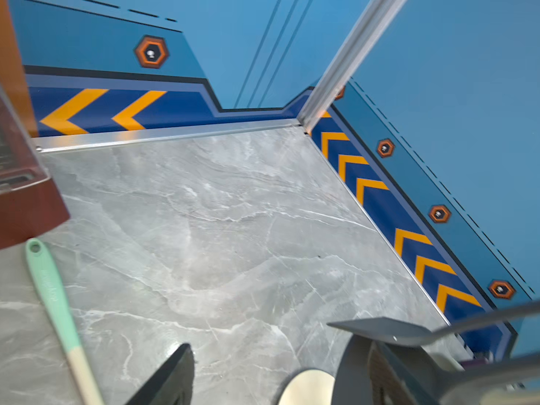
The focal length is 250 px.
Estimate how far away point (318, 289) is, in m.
0.42
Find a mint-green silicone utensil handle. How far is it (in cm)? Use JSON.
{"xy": [40, 260], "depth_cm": 24.3}
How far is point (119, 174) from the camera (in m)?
0.34
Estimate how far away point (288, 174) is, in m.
0.54
